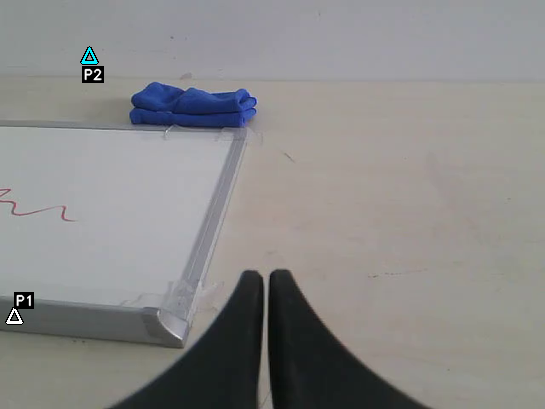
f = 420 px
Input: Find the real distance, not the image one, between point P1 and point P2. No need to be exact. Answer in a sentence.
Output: Point P1 and point P2 are 48 centimeters apart.
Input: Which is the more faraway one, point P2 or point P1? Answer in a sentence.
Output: Comparing point P2 with point P1, the object at greater depth is point P2.
